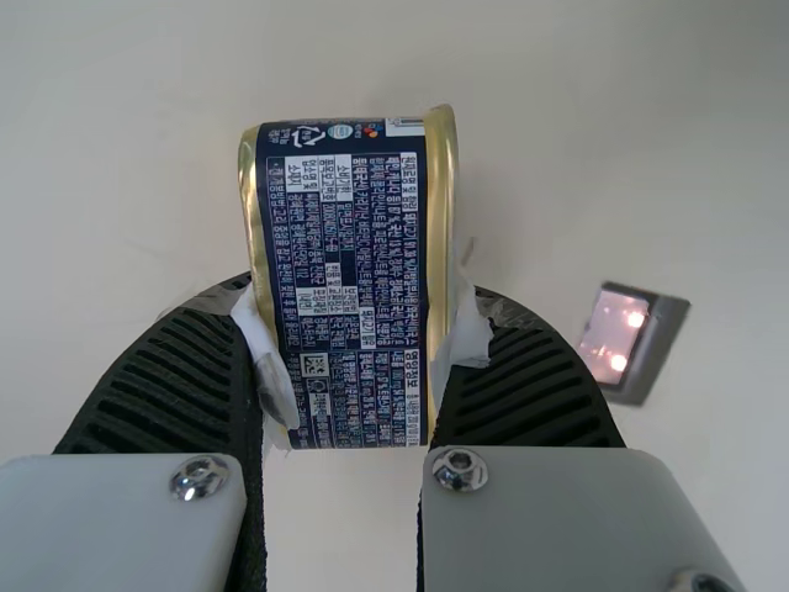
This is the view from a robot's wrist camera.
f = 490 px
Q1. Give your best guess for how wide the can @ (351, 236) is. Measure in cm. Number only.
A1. 4.3

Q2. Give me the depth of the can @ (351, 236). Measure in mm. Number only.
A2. 100

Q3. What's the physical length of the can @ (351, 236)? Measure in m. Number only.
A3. 0.077

